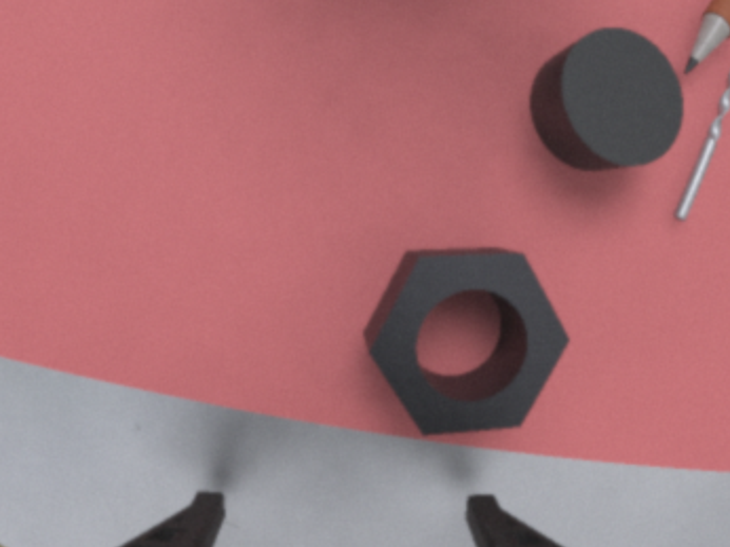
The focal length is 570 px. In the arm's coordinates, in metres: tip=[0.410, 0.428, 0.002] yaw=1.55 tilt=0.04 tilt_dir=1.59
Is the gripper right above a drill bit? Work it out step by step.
Drill bit: pixel (707, 144)
Where the gripper would land: (344, 494)
Offset right in the image: about 0.097 m
Offset up in the image: about 0.095 m
Image right, in the arm's axes = (cos(yaw), sin(yaw)) = (cos(1.55), sin(1.55)) = (0.021, 1.000)
Image up, in the arm's axes = (-sin(yaw), cos(yaw)) = (-1.000, 0.021)
Move = offset right * image right + offset up * image up = 0.097 * (0.021, 1.000) + 0.095 * (-1.000, 0.021) = (-0.093, 0.099) m
Target = tip + move = (0.410, 0.428) + (-0.093, 0.099) = (0.317, 0.527) m
Length of the move = sqrt((-0.093)^2 + 0.099^2) = 0.136 m
Lined up (within 0.02 m)? 0.136 >= 0.02, so no
